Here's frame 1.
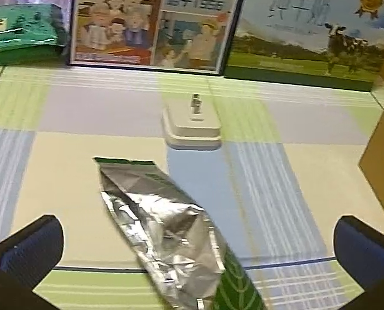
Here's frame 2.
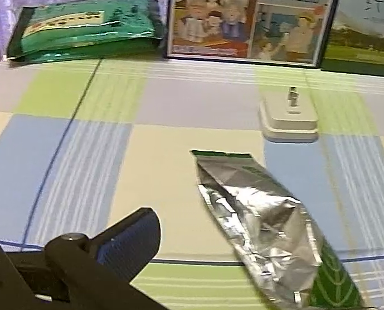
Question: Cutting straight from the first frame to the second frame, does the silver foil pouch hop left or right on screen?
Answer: right

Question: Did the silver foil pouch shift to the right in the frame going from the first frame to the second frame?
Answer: yes

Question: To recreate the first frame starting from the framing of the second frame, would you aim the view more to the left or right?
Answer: right

